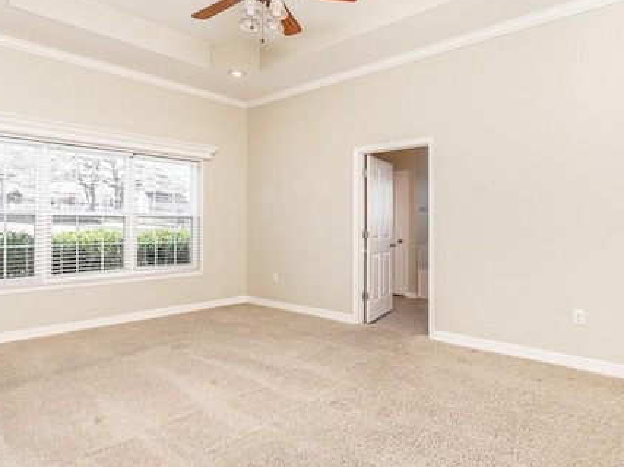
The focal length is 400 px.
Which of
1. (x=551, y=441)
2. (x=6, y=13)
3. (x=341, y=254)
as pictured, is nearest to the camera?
(x=551, y=441)

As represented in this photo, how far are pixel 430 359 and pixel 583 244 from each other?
1549 mm

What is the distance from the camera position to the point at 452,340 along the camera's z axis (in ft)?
12.6

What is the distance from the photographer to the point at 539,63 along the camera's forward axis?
324 cm

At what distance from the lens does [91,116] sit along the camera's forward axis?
14.7 feet

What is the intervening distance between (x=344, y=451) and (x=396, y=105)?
133 inches

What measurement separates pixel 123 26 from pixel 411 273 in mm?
5143

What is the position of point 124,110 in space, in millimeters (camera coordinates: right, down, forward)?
(-2160, -1443, 4726)

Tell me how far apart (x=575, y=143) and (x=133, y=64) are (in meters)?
4.50

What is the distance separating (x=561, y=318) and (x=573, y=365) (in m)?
0.37

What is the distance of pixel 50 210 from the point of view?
4300 millimetres

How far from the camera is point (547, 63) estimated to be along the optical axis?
3.20 meters

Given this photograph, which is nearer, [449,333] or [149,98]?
[449,333]

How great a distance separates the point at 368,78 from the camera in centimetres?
445

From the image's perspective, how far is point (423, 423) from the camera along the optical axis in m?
2.34

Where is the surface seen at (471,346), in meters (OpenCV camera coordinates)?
(1.50, 1.05, 3.70)

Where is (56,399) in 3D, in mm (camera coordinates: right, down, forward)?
(-1680, 1089, 2766)

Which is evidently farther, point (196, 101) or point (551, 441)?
point (196, 101)

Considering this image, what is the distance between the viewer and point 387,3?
3.46 m

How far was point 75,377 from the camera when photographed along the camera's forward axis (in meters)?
3.15

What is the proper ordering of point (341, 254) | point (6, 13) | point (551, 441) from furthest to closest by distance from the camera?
point (341, 254) → point (6, 13) → point (551, 441)

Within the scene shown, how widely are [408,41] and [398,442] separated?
3.44m

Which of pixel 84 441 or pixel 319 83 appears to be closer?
pixel 84 441
